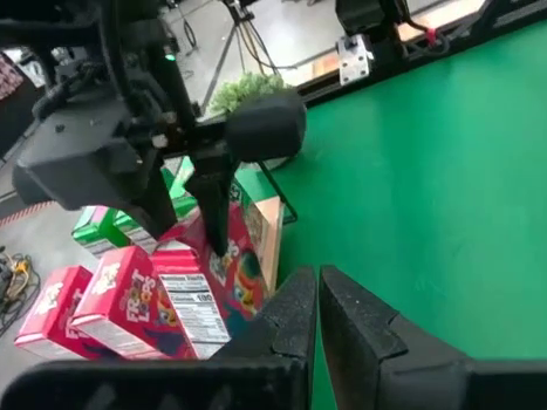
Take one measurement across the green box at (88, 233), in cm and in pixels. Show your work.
Physical size: about 4.3 cm
Endpoints: (75, 240), (113, 223)
Size in pixels = sqrt((113 - 75)^2 + (240 - 223)^2) = 42 px
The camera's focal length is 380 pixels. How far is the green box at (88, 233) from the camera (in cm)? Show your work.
Distance = focal length * physical size / size in pixels = 380 * 4.3 / 42 = 38.9 cm
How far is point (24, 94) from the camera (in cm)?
518.4
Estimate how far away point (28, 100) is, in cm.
521.2
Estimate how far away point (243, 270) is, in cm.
29.9
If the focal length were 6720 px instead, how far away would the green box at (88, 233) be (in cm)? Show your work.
Distance = focal length * physical size / size in pixels = 6720 * 4.3 / 42 = 688.0 cm
